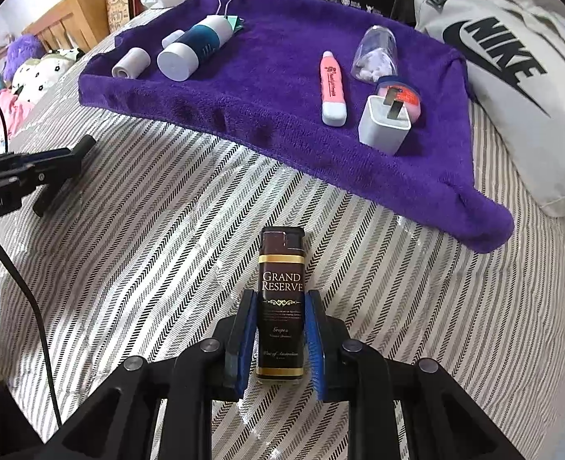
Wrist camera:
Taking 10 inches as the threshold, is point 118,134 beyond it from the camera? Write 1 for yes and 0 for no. 0
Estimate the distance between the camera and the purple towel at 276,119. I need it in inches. 4.7 inches.
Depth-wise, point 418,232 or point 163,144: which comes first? Point 418,232.
